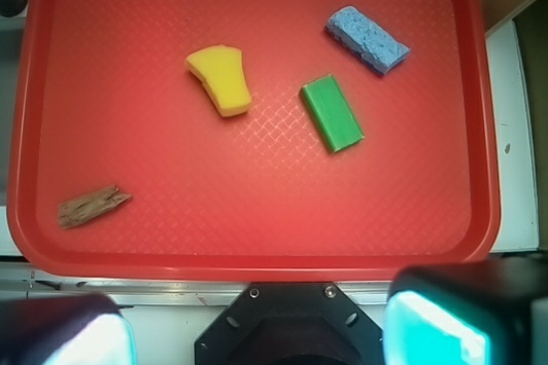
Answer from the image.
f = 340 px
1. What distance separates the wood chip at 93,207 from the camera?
10.9 inches or so.
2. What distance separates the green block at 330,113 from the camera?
11.6 inches or so.
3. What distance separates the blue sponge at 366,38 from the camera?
11.7 inches or so.
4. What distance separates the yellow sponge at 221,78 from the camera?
11.4 inches or so.
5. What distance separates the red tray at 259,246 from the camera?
11.5 inches or so.
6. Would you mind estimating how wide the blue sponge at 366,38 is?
1.3 inches wide.
